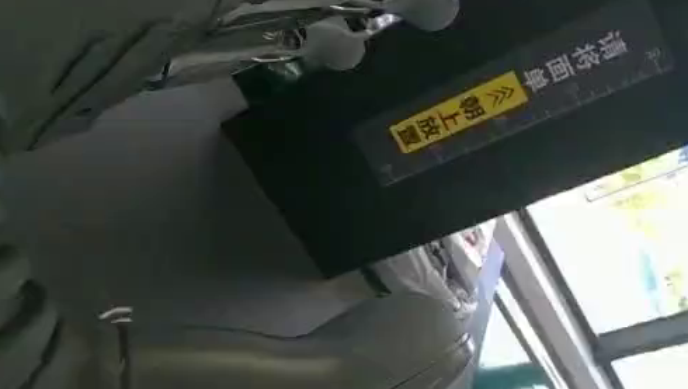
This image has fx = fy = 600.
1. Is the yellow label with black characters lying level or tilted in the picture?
Tilted at an angle
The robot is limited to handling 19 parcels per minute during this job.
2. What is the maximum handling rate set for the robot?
The maximum rate is 19 parcels per minute.
3. Find the distance between the spot @ (656, 66) and the camera. Use a full sentence.
The camera sees the spot @ (656, 66) at a depth of 32.6 centimeters.
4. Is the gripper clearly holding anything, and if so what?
Nothing clearly visible
5. How far does pixel (664, 343) lie from the point of view of this shot? Use a full sentence.
The scene depth at pixel (664, 343) is 225.1 centimeters.
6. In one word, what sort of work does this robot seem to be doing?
Sorting
